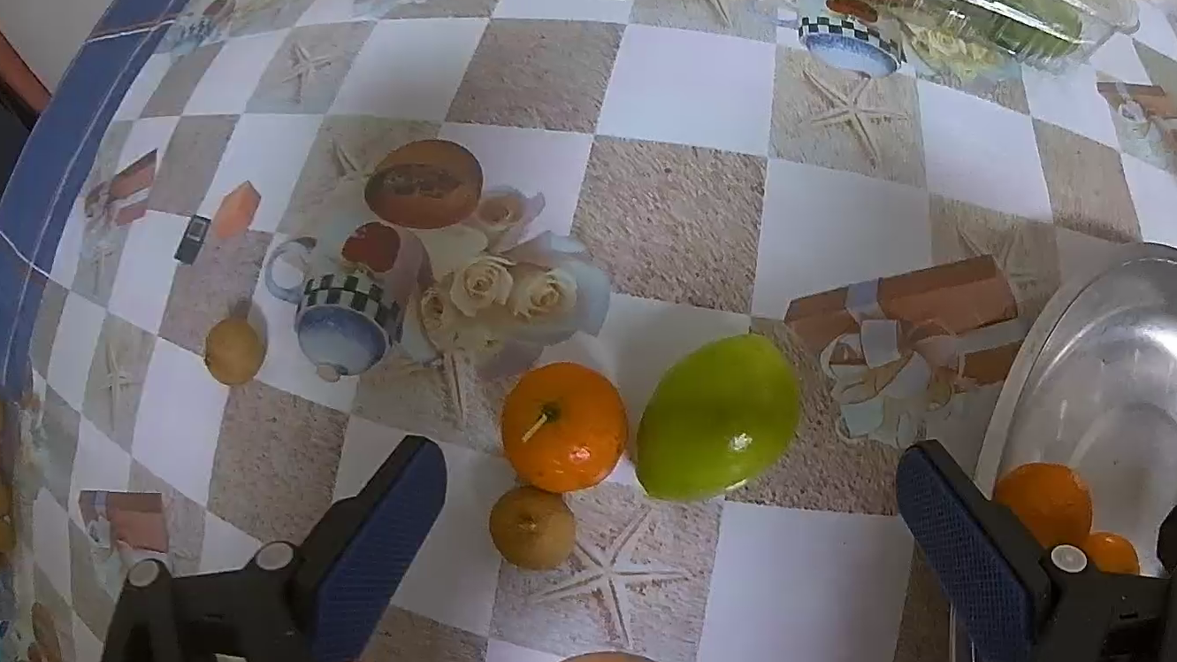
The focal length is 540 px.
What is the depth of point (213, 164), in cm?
20.6
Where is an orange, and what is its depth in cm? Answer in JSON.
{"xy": [566, 418], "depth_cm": 14.2}
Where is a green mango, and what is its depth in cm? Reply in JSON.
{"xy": [723, 414], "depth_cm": 13.8}
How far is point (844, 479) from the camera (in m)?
0.163
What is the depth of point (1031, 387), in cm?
15.5
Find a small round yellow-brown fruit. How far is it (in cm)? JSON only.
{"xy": [531, 522], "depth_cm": 13.8}
